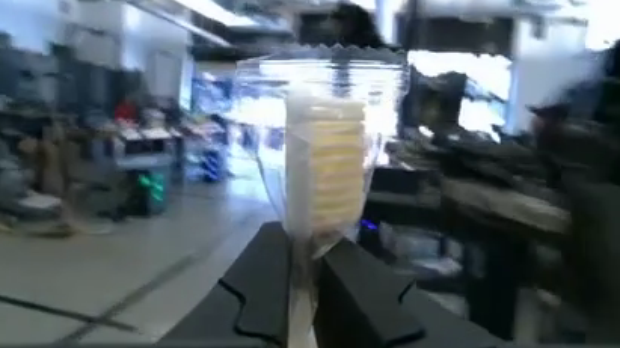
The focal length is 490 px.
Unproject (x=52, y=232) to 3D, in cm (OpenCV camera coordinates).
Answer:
(-200.3, 46.1, 359.0)

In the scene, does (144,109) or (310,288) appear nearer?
(310,288)

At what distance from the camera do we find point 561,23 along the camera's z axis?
14.902 ft

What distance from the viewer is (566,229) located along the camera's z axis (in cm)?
20.4

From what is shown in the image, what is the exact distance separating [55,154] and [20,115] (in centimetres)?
44.1

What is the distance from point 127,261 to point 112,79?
7.145 ft

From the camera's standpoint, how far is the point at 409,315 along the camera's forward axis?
6.8cm

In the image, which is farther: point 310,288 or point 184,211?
point 184,211

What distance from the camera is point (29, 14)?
471.7 centimetres

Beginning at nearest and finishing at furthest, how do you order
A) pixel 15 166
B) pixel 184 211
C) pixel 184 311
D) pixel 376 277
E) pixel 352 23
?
1. pixel 376 277
2. pixel 352 23
3. pixel 184 311
4. pixel 15 166
5. pixel 184 211

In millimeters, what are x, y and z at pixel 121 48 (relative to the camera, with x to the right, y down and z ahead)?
(-1988, -1319, 4899)

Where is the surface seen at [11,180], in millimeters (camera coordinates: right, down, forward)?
(-2611, 58, 3979)

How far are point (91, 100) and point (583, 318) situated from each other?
4760 millimetres

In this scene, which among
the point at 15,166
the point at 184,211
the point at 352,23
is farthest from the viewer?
the point at 184,211

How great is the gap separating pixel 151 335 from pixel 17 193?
2.52m

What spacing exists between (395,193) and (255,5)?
4574 mm

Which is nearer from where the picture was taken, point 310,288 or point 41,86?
point 310,288

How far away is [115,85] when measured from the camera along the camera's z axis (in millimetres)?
4631

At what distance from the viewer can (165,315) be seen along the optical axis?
2.51m

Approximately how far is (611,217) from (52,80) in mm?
4613

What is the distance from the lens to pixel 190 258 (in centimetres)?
348.0

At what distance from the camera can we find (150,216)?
4483 millimetres

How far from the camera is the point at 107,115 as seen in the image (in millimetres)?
4510
